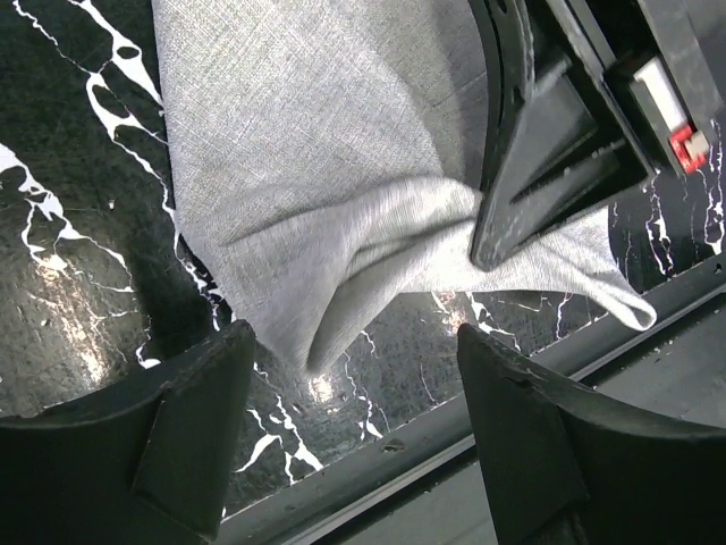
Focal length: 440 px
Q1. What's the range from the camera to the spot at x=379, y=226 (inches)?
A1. Depth: 7.7in.

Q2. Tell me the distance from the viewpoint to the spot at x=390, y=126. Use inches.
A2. 8.2in, roughly.

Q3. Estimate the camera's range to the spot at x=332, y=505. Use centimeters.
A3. Its depth is about 22.7cm.

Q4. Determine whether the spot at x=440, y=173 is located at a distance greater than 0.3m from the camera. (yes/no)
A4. no

